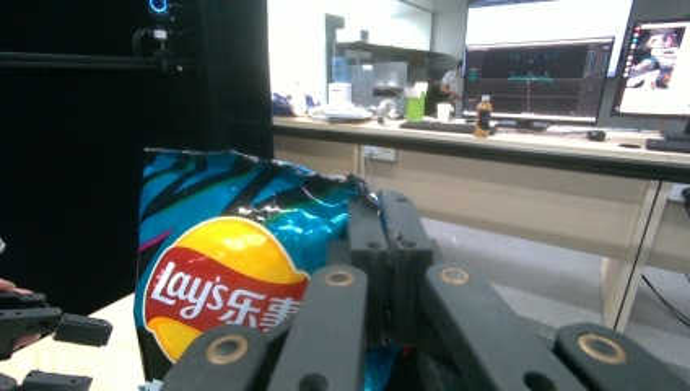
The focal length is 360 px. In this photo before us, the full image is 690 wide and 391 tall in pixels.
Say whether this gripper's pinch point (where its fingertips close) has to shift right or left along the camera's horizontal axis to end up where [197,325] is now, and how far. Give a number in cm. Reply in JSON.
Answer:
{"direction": "left", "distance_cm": 5.0}

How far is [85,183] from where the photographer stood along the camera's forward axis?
1.195 metres

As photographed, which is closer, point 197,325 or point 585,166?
point 197,325

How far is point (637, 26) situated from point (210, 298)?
1851mm

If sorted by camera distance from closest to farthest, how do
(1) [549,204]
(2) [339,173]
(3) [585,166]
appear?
(3) [585,166]
(1) [549,204]
(2) [339,173]

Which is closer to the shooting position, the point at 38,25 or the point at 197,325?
the point at 197,325

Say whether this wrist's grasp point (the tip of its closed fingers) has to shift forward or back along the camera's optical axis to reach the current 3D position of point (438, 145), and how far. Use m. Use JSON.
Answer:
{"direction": "forward", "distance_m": 0.974}

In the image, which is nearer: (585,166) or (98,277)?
(585,166)

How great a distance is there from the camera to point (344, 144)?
1.778 meters

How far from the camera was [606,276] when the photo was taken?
1.682 meters

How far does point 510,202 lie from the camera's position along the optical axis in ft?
4.879

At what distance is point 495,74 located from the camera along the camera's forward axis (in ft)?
5.504

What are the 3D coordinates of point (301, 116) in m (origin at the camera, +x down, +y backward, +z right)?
(-0.459, -2.040, -0.246)

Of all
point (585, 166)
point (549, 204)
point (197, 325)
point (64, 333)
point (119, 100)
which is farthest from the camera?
point (549, 204)

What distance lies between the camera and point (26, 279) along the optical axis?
1107 millimetres

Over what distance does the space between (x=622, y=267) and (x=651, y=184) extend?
0.340m

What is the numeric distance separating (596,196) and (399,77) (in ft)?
8.256

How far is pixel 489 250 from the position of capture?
208.5cm

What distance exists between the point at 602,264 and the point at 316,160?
1.597 m

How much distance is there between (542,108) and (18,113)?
77.25 inches

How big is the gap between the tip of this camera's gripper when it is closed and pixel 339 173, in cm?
173.7

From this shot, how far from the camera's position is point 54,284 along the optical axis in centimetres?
117.5

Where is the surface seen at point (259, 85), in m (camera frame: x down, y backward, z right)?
(-0.436, -1.392, -0.334)

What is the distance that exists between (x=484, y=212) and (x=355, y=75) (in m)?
2.582

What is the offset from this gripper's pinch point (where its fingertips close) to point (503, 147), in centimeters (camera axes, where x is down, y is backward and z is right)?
(-14.3, -87.4, 43.5)

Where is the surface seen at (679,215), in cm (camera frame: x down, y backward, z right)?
(6.7, -119.8, 114.0)

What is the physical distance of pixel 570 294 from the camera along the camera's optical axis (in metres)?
1.683
